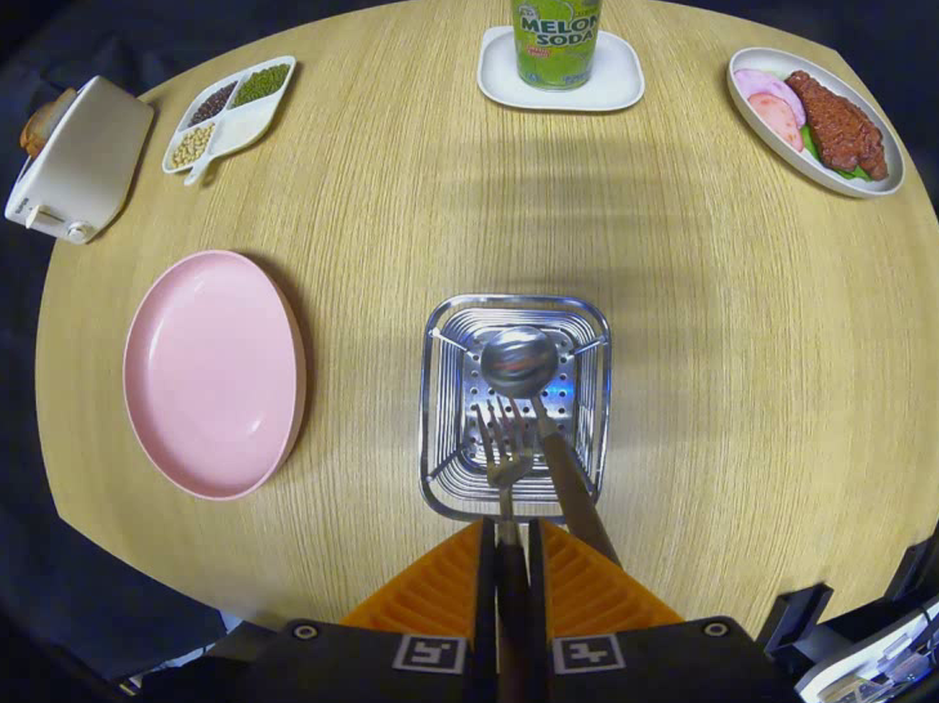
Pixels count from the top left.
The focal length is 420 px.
Measured in 3D, the distance from the wooden table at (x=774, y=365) to the pink plate at (x=214, y=371) is 41.8 cm.
The breadth of the spoon is about 5.0 cm.
The spoon sits 25.7 cm from the camera.
Between the white coaster at (x=621, y=81) and the spoon at (x=519, y=362), the distance is 27.9 cm.
